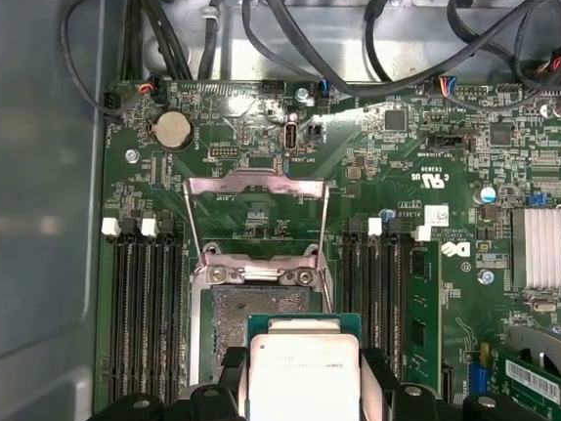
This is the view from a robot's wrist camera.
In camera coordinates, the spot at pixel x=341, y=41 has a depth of 231 mm.
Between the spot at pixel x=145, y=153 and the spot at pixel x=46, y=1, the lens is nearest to the spot at pixel x=46, y=1.
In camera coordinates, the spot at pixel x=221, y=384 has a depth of 119 mm.
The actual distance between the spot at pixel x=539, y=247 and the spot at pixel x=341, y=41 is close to 159 mm.
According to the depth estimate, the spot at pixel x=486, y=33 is 198 mm from the camera.
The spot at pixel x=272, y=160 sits 215 mm from the camera.
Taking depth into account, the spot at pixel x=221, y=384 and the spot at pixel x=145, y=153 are 142 mm apart.
